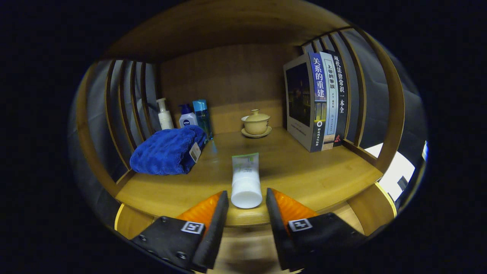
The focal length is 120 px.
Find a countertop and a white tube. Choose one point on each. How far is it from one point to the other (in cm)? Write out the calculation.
Countertop: pixel (304, 179), depth ≈ 20.0 cm
White tube: pixel (246, 182), depth ≈ 15.2 cm
Difference in the image plane ≈ 10.6 cm
Depth difference = 20.0 − 15.2 = 4.8 cm
Distance = √(difference in the image plane² + depth difference²) = √(10.6² + 4.8²) = 11.6 cm
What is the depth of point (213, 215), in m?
0.09
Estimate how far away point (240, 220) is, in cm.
13.4
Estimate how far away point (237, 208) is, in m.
0.15
